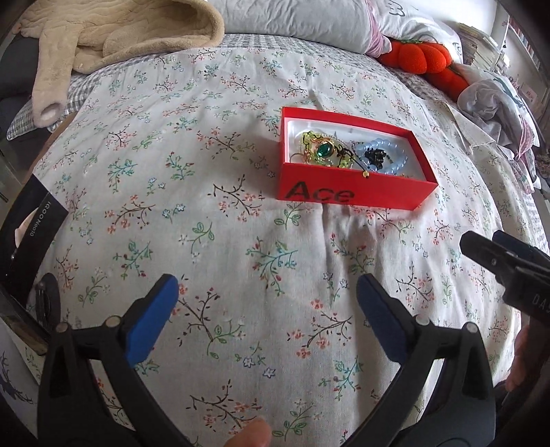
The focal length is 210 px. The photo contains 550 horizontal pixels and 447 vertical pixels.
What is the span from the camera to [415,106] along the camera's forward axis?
14.74 inches

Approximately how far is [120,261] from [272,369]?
0.537 feet

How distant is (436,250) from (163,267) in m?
0.304

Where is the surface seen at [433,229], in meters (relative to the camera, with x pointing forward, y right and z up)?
(0.211, 0.218, -0.017)

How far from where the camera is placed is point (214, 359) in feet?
0.437

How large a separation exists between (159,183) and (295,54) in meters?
0.399

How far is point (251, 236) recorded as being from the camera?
19.6cm

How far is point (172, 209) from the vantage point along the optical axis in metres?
0.193

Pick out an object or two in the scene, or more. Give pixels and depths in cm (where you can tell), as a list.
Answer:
- red box [350,193]: 20.3 cm
- floral bedspread [240,172]: 22.7 cm
- dark phone box [27,237]

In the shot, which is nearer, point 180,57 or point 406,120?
point 180,57

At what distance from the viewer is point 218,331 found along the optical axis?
0.146 meters

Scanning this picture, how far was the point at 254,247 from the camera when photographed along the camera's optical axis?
192 mm

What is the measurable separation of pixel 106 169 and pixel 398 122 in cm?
53.0

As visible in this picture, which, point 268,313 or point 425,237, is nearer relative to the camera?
point 268,313

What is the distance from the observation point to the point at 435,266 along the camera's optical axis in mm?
186

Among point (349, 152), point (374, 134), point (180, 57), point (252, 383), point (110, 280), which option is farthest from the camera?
point (180, 57)

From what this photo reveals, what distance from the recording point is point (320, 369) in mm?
134

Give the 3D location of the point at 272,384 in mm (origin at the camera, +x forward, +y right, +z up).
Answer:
(126, 5, -130)
